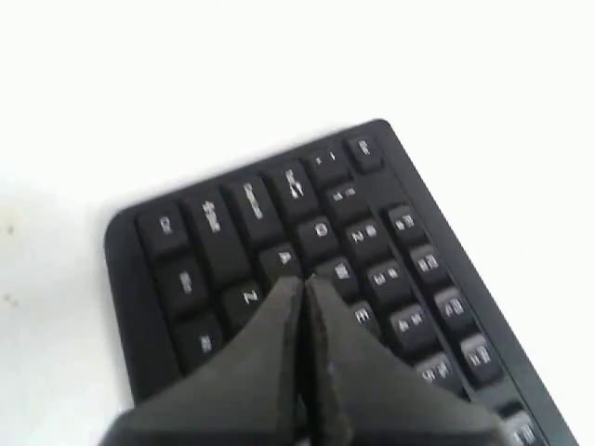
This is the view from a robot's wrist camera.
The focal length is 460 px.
I want to know how far the spot at pixel (121,139) is from the camera. In cm, please. A rough figure will do. Leave out the unit.
22

In this image, which is closer: the spot at pixel (54,210) or the spot at pixel (323,55)?
spot at pixel (54,210)

Compare the keyboard seen at (233,214) with the spot at pixel (19,32): which one is closer to the camera?
keyboard seen at (233,214)

